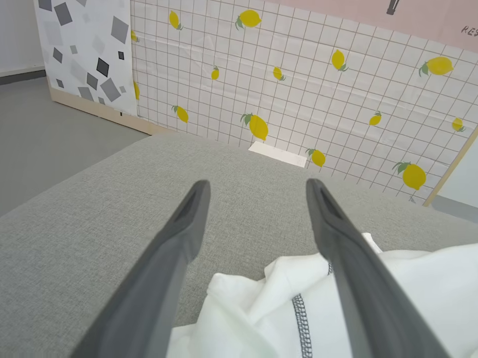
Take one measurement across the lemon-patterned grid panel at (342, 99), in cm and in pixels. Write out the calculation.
Real span: about 121.3 cm
Opposite edges: (130, 43), (470, 134)
Apparent span = sqrt((470 - 130)^2 + (134 - 43)^2) = 352 px
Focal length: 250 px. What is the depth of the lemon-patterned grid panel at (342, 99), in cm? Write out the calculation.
Depth = focal length * real span / apparent span = 250 * 121.3 / 352 = 86.2 cm
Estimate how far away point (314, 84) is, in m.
0.807
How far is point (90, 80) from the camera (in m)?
1.085
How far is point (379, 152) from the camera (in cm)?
83.7
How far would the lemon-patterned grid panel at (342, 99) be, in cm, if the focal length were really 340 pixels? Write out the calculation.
Depth = focal length * real span / apparent span = 340 * 121.3 / 352 = 117.2 cm
